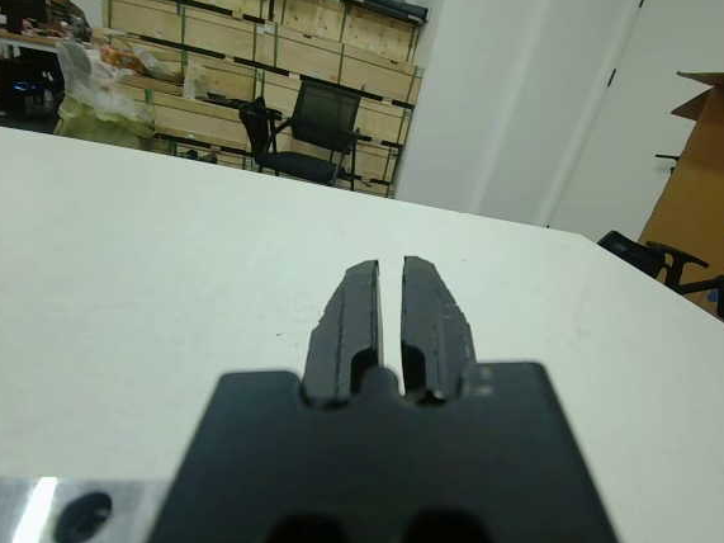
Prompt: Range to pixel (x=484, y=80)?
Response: ~2.21m

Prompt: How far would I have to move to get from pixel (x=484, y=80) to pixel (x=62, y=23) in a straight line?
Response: ~2.98m

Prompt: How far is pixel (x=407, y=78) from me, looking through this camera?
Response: ~2.29m

